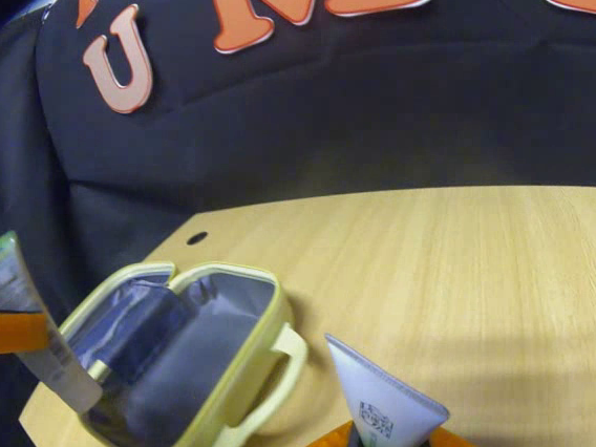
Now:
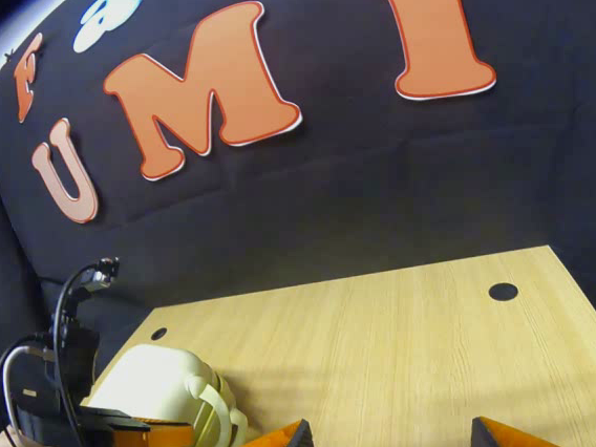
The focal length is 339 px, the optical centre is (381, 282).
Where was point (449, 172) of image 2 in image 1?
[584, 85]
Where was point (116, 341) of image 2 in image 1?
[145, 247]
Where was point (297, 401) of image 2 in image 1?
[383, 319]
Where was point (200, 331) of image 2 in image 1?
[249, 236]
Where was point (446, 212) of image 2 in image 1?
[573, 129]
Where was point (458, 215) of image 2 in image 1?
[584, 135]
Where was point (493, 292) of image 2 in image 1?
out of view
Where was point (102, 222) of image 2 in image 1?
[152, 109]
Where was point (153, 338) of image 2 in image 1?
[189, 243]
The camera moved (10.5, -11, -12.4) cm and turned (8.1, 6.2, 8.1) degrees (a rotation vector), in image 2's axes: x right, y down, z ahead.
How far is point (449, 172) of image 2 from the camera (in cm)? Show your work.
In image 1: (584, 85)
Lens distortion: too large to triangulate
Depth by eye ≈ 58.4 cm
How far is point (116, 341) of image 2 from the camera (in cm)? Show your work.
In image 1: (145, 247)
Lens distortion: too large to triangulate
Depth by eye ≈ 85.3 cm
